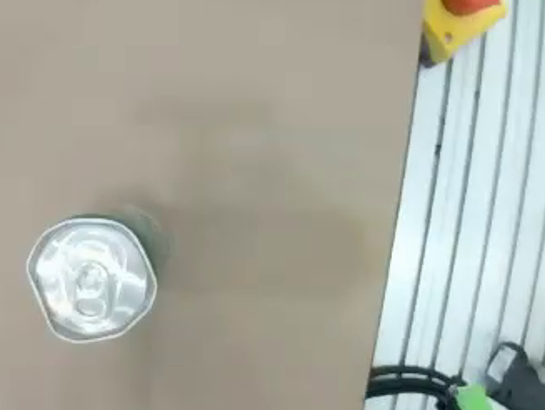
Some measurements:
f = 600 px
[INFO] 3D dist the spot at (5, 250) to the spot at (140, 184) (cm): 9.9
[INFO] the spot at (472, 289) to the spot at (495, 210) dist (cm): 7.6
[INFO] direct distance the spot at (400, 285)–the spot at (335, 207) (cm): 17.7
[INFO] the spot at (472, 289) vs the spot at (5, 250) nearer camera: spot at (5, 250)
